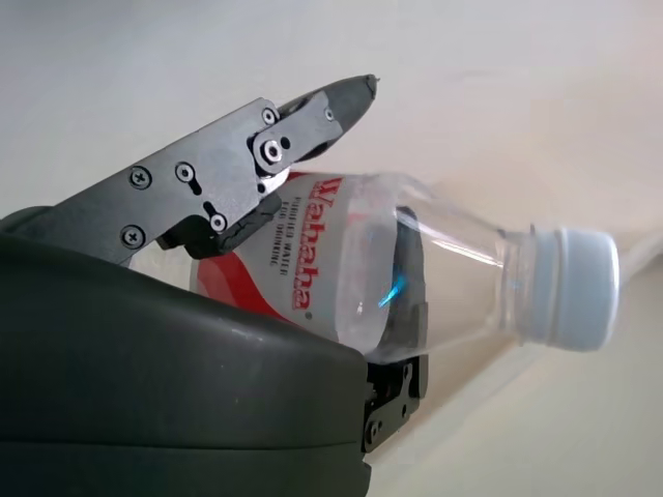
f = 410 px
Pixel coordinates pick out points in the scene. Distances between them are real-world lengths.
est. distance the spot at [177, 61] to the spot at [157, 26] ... 2.3cm.
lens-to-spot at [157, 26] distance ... 22.4cm.
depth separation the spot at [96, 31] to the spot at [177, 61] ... 3.7cm.
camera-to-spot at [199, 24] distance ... 23.9cm.
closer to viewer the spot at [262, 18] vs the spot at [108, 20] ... The spot at [108, 20].
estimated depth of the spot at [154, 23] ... 22.3cm.
